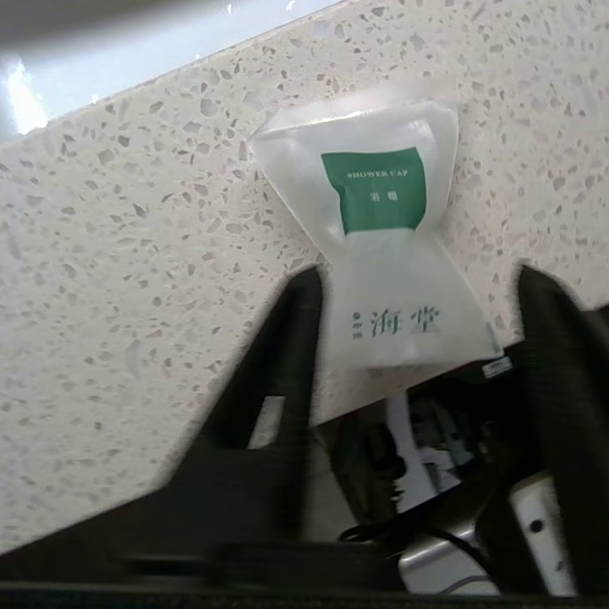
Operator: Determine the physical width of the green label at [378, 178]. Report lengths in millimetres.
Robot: 26 millimetres.
